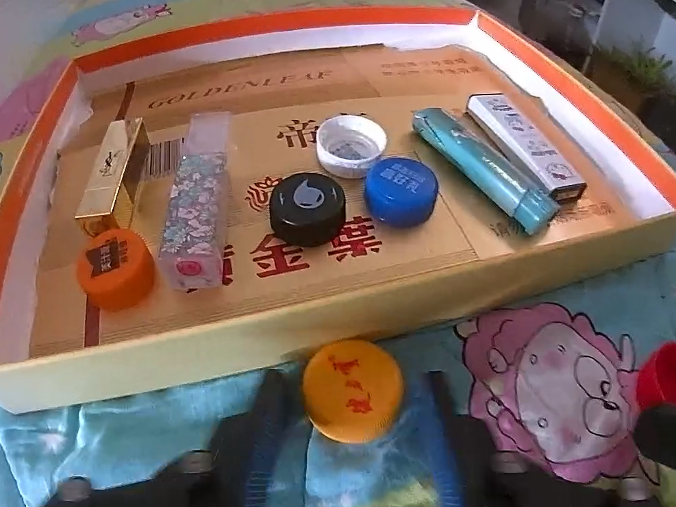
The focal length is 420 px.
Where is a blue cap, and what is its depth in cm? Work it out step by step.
Position in the image: (401, 189)
Edges: (363, 180), (435, 204)
Apparent size = sqrt((435 - 363)^2 + (204 - 180)^2) = 76 px
Real size ≈ 3.0 cm
Distance = focal length * real size / apparent size = 420 * 3.0 / 76 = 16.6 cm
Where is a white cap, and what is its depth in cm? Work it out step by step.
Position in the image: (351, 141)
Edges: (316, 144), (385, 149)
Apparent size = sqrt((385 - 316)^2 + (149 - 144)^2) = 69 px
Real size ≈ 3.0 cm
Distance = focal length * real size / apparent size = 420 * 3.0 / 69 = 18.3 cm
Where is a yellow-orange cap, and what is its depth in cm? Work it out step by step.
Position in the image: (355, 389)
Edges: (353, 338), (353, 443)
Apparent size = 443 - 338 = 105 px
Real size ≈ 3.0 cm
Distance = focal length * real size / apparent size = 420 * 3.0 / 105 = 12.0 cm
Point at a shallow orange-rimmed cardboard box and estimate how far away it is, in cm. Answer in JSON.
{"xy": [296, 324], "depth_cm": 10.9}
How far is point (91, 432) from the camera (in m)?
0.107
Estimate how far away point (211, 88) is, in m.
0.227
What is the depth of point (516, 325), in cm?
13.9
